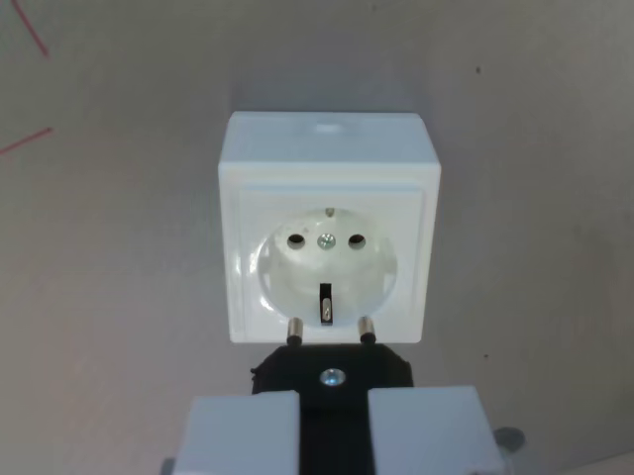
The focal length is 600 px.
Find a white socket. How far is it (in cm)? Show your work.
Pixel: (329, 193)
Endpoints: (223, 227), (433, 227)
Span in pixels = 433 − 223 = 210 px
Actual span ≈ 5.8 cm
Depth = focal length × actual span / span in pixels = 600 × 5.8 / 210 = 16.6 cm
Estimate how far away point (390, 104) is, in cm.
20.1
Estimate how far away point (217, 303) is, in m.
0.236
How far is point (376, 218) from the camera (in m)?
0.162
